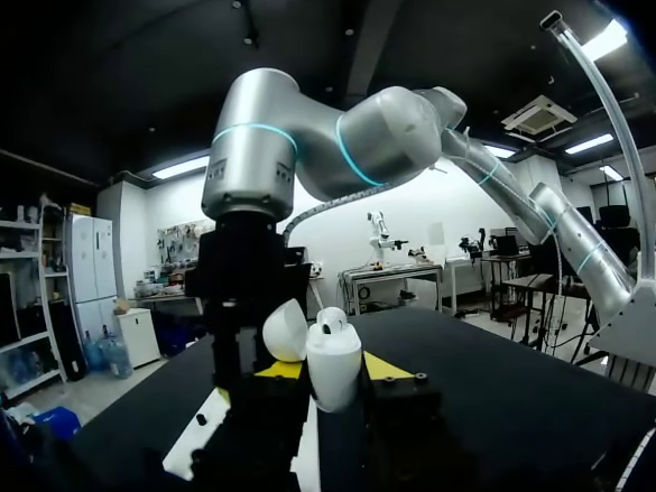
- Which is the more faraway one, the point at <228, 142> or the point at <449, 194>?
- the point at <449, 194>
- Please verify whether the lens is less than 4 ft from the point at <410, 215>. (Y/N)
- N
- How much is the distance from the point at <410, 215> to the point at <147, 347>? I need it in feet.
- 12.4 ft
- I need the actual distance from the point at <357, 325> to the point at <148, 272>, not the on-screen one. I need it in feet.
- 11.7 ft
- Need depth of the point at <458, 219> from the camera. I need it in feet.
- 10.5 ft
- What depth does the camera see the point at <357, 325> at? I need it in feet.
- 1.9 ft
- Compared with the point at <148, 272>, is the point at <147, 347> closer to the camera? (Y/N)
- Y
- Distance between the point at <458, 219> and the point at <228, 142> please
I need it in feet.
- 12.0 ft
